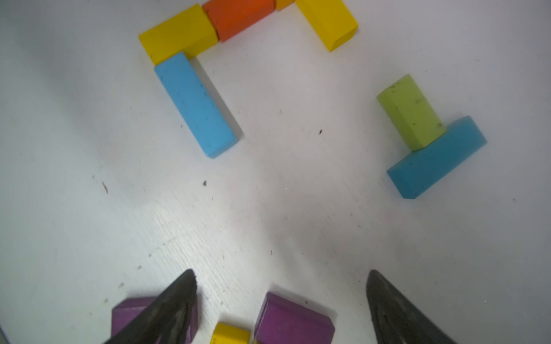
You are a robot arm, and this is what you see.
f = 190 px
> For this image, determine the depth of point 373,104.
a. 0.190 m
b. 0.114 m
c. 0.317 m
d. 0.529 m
a.
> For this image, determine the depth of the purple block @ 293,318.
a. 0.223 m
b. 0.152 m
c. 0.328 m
b.
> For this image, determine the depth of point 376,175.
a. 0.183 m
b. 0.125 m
a.
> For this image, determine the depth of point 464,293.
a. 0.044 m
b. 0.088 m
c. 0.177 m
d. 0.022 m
c.
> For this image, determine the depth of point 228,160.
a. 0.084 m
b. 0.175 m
b.
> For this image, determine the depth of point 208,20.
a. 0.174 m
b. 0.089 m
a.
